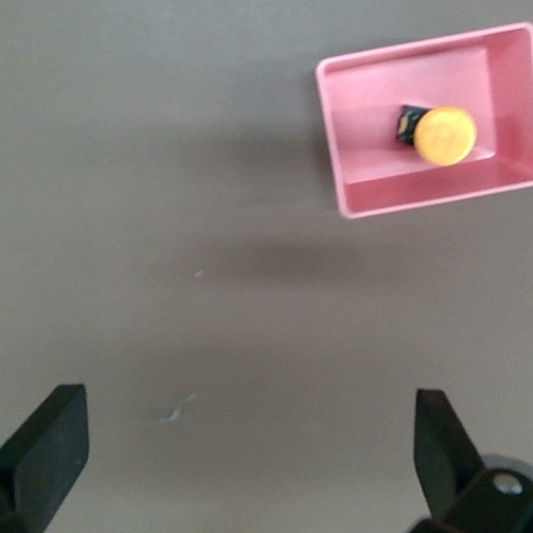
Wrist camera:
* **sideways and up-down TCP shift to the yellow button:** right 11 centimetres, up 8 centimetres
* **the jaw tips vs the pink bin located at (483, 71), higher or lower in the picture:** lower
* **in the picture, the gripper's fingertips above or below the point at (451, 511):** above
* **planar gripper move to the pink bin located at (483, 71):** right 16 centimetres, up 13 centimetres
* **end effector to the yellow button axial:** 21 centimetres
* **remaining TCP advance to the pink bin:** 28 centimetres
